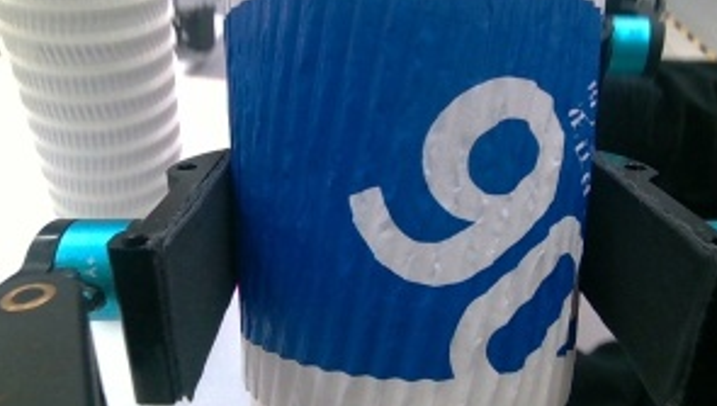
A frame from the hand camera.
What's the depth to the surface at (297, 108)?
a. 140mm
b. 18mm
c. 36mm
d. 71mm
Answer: d
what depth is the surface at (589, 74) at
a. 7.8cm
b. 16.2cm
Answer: a
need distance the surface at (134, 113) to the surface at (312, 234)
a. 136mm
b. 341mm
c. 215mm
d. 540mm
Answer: c
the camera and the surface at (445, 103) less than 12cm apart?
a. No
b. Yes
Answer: b
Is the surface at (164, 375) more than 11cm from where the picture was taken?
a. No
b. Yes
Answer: a
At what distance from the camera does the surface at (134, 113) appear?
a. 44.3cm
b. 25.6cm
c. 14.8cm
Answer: b
